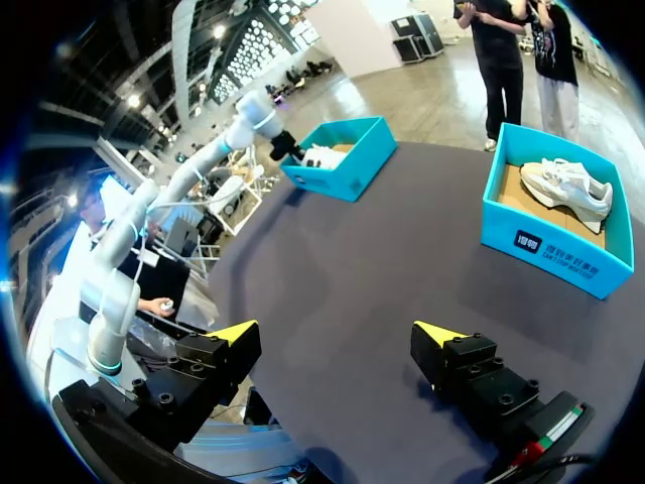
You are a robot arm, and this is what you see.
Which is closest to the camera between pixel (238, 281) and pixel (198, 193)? pixel (238, 281)
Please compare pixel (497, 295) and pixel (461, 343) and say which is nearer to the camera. pixel (461, 343)
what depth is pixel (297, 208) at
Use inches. 32.8 inches
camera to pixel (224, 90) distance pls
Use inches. 194.7 inches
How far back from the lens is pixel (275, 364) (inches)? 19.9 inches
